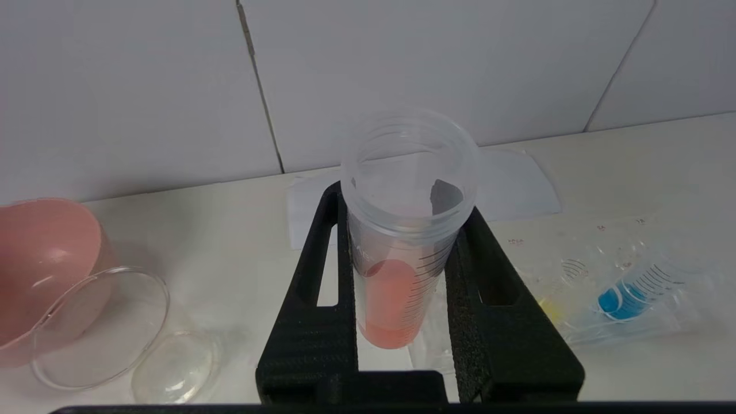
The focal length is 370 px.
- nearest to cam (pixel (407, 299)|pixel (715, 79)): pixel (407, 299)
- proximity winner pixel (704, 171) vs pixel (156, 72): pixel (156, 72)
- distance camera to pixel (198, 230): 405 millimeters
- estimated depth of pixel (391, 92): 397 millimeters
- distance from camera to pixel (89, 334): 344 millimeters
